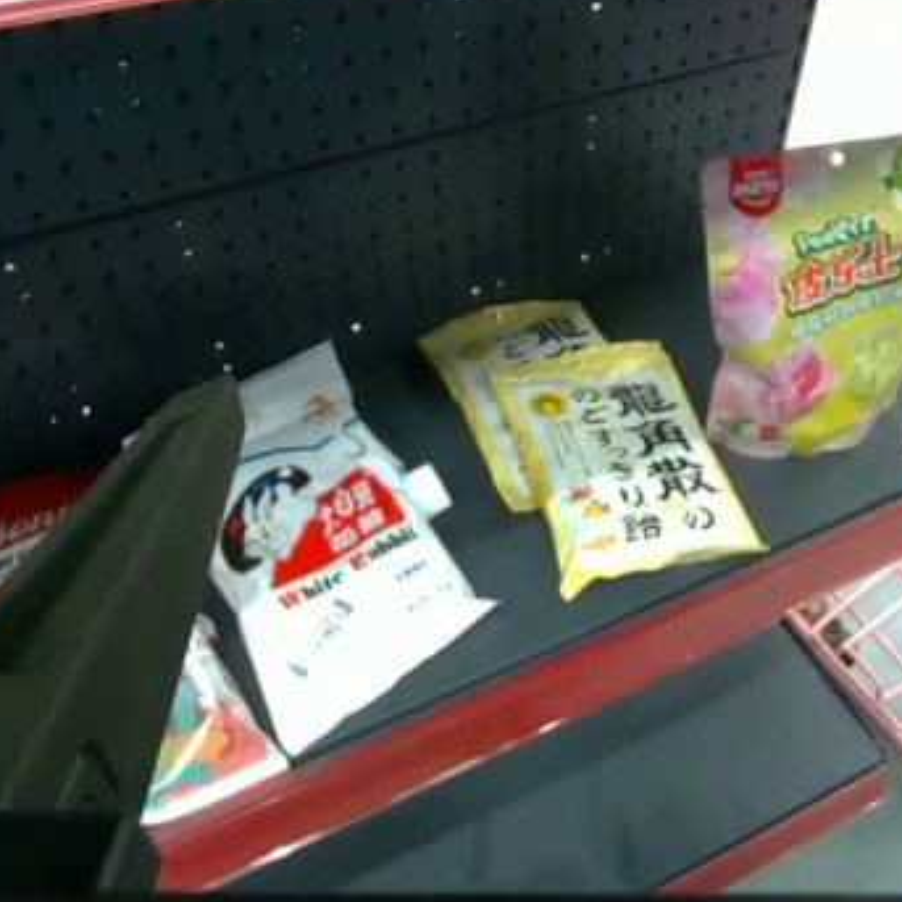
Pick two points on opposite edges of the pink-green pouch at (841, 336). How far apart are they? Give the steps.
Actual size: about 20.1 cm
Endpoints: (839, 142), (843, 447)
Apparent size = sqrt((843 - 839)^2 + (447 - 142)^2) = 305 px
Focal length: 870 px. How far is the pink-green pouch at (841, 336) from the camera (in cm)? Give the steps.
Depth = focal length * actual size / apparent size = 870 * 20.1 / 305 = 57.3 cm
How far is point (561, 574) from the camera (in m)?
0.524
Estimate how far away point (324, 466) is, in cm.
52.3
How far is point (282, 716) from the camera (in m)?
0.456
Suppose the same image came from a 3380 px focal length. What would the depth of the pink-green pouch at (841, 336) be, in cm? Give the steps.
Depth = focal length * actual size / apparent size = 3380 * 20.1 / 305 = 222.7 cm
